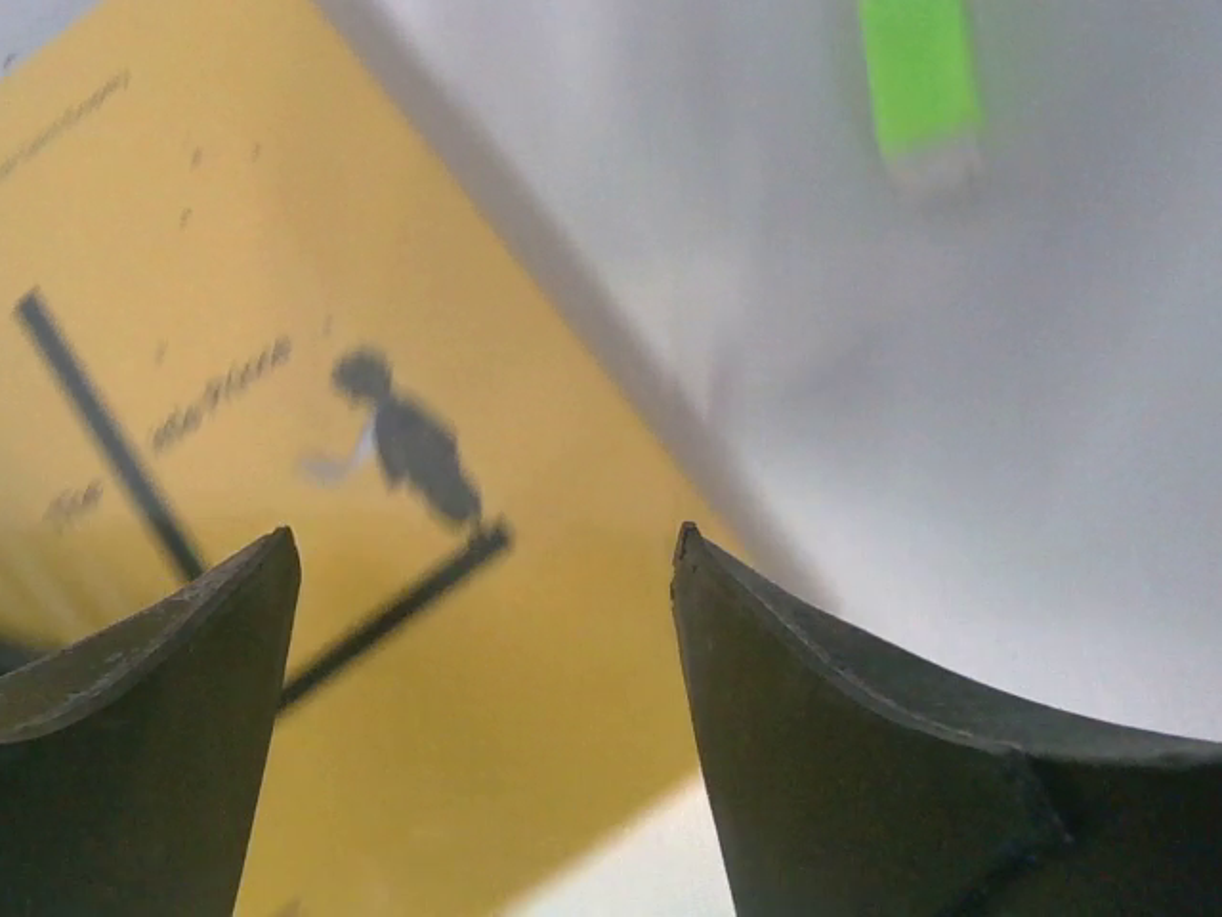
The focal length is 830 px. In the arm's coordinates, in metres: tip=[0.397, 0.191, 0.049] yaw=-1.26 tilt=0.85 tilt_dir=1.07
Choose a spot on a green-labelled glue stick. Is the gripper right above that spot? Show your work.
Green-labelled glue stick: pixel (938, 161)
Where the gripper would land: (545, 519)
Gap right in the image ≈ 0.056 m
Gap up in the image ≈ 0.068 m
Image right, in the arm's axes = (cos(yaw), sin(yaw)) = (cos(-1.26), sin(-1.26)) = (0.306, -0.952)
Image up, in the arm's axes = (-sin(yaw), cos(yaw)) = (0.952, 0.306)
Move = gap right × image right + gap up × image up = 0.056 × (0.306, -0.952) + 0.068 × (0.952, 0.306) = (0.082, -0.033) m
New position = tip + move = (0.397, 0.191) + (0.082, -0.033) = (0.479, 0.158) m
Distance to move = √(0.082² + (-0.033)²) = 0.088 m
Lined up (within 0.02 m)? 0.088 ≥ 0.02, so no
